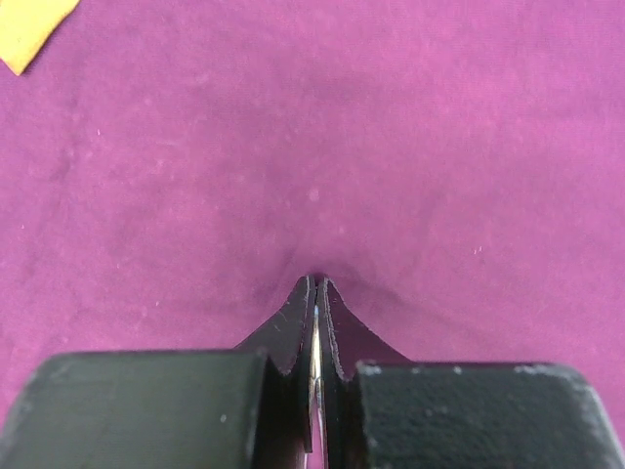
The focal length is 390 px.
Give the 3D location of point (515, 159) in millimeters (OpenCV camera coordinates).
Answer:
(70, -29, 136)

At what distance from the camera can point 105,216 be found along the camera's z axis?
0.468ft

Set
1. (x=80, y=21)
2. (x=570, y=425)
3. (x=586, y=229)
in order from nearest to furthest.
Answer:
(x=570, y=425), (x=80, y=21), (x=586, y=229)

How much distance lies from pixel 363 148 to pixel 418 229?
0.037 meters

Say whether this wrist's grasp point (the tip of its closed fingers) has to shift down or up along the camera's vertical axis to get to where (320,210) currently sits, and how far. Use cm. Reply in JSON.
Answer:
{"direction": "up", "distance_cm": 2.9}

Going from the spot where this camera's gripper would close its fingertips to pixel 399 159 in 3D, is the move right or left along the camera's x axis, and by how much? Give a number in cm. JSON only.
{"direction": "right", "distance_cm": 3.0}

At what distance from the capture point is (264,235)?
14.5cm

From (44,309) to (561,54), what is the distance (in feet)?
0.701

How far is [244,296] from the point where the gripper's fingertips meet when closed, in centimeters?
2.9

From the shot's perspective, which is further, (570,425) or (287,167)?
(287,167)

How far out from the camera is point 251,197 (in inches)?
5.54

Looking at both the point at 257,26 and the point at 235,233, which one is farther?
the point at 235,233

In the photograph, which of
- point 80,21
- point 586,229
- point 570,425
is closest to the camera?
point 570,425

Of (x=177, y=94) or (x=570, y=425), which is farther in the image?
(x=177, y=94)

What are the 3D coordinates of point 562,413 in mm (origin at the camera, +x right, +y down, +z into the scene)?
(20, 14, 31)

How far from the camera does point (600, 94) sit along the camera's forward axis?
0.426 ft

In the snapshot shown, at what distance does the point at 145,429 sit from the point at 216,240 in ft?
0.390

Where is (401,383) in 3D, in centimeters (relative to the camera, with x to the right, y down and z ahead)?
(0.7, 1.2, 3.2)

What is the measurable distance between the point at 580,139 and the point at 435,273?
2.73 inches

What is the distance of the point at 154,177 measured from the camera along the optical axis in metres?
0.138

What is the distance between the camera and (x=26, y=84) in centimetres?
12.9

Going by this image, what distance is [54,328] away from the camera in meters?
0.157

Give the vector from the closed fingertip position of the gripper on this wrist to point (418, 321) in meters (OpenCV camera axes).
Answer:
(0.041, 0.015, 0.006)

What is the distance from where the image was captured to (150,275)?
150mm

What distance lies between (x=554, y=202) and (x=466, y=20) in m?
0.072

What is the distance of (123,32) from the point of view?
124 millimetres

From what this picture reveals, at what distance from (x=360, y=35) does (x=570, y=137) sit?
0.268 feet
